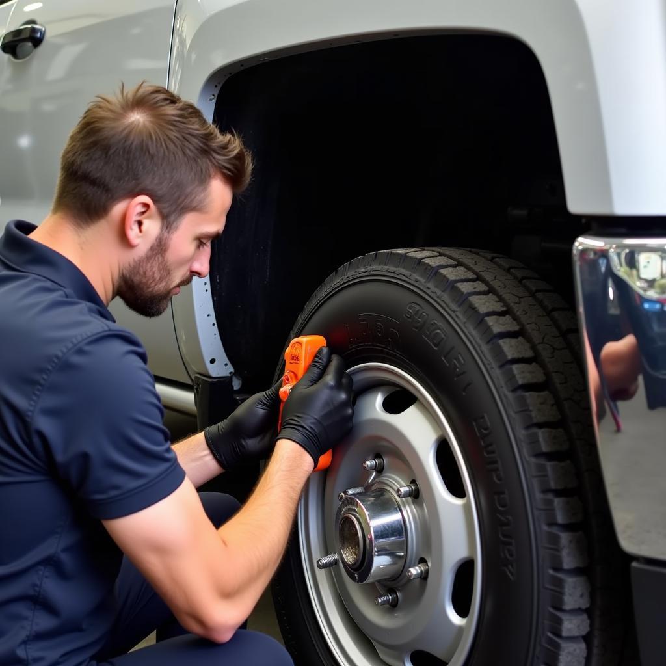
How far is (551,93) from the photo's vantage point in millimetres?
951

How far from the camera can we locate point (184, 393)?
2.10 meters

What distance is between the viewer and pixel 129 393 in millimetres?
1026

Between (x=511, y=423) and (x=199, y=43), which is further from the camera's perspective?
(x=199, y=43)

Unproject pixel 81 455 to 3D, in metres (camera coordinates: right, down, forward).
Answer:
(-0.31, 0.15, 1.00)

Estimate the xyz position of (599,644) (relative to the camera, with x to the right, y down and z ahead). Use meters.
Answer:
(0.34, 0.40, 1.02)

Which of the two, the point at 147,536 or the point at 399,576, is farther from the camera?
the point at 399,576

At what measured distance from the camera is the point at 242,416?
161 cm

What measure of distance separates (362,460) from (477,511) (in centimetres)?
35

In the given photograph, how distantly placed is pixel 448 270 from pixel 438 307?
0.24ft

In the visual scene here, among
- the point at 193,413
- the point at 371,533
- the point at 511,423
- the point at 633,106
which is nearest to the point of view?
the point at 633,106

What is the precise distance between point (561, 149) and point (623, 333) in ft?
0.76

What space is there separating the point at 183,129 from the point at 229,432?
2.08 feet

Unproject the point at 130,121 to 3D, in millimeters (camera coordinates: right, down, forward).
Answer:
(-314, -328, 1242)

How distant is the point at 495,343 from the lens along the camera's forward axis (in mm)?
1104

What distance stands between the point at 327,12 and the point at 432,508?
0.79m

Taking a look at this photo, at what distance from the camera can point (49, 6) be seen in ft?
7.34

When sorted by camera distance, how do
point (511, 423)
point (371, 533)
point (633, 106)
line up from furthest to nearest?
1. point (371, 533)
2. point (511, 423)
3. point (633, 106)

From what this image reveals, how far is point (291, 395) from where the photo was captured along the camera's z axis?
1460 mm

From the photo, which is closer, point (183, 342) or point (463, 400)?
point (463, 400)

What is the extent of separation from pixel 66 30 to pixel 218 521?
1.35 metres

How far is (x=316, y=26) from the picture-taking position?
130cm

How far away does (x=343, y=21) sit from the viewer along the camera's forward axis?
1.25 metres
